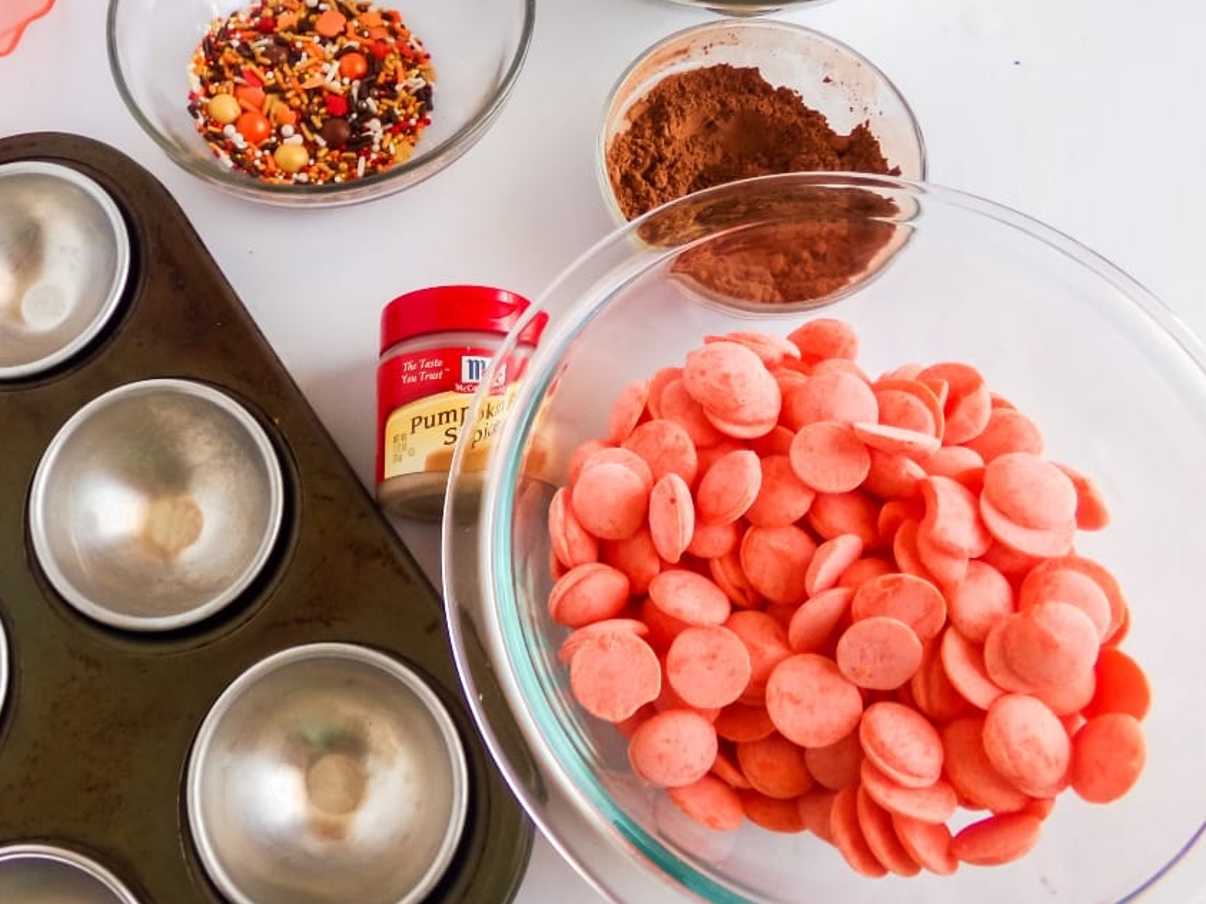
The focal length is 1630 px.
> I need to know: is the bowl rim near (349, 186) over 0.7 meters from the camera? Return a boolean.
false
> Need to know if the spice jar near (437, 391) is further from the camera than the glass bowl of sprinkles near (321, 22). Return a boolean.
false
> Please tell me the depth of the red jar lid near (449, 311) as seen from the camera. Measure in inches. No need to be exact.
16 inches
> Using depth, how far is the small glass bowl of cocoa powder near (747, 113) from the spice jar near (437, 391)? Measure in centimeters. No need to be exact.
12 centimeters
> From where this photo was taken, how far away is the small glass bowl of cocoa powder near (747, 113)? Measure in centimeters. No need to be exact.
44 centimeters
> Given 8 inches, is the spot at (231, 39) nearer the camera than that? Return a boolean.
false
